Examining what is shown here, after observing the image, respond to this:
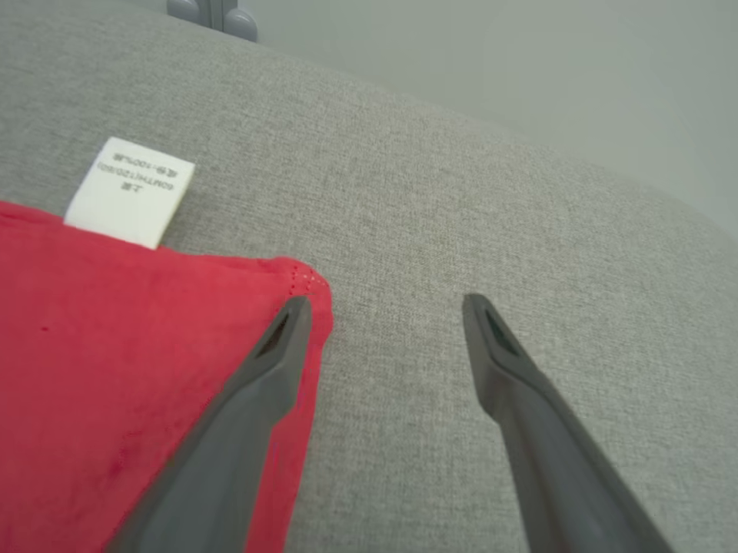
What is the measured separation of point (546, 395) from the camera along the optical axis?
73 millimetres

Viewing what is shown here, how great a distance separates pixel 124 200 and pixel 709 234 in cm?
35.1

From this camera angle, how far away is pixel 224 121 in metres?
0.164

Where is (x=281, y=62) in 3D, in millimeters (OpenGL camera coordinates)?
(-49, 120, -210)

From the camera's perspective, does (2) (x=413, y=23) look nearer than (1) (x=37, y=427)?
No

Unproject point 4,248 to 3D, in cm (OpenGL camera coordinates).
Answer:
(-10.1, 0.8, -10.2)

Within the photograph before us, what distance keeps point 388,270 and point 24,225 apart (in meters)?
0.114

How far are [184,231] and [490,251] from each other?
12.5cm

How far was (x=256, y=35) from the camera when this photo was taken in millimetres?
467

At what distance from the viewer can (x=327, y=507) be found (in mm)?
100

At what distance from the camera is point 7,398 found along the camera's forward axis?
3.41 inches

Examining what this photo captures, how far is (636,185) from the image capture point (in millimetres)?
264

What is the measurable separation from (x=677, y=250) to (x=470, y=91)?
1.166 ft

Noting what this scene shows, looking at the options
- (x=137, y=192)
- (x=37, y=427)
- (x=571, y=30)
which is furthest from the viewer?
(x=571, y=30)

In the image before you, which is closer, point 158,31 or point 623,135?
point 158,31

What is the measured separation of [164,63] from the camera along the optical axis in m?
0.177

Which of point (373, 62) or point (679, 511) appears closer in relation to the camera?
point (679, 511)

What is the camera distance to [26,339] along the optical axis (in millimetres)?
94

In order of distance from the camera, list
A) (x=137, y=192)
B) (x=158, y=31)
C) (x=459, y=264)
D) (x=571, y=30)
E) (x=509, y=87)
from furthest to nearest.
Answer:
(x=509, y=87) → (x=571, y=30) → (x=158, y=31) → (x=459, y=264) → (x=137, y=192)

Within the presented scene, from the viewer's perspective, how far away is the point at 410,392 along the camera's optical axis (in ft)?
0.403

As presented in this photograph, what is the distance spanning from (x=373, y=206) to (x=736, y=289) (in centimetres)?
24.3

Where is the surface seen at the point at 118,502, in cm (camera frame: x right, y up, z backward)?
(-5.7, -5.2, -8.5)

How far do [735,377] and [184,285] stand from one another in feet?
0.824
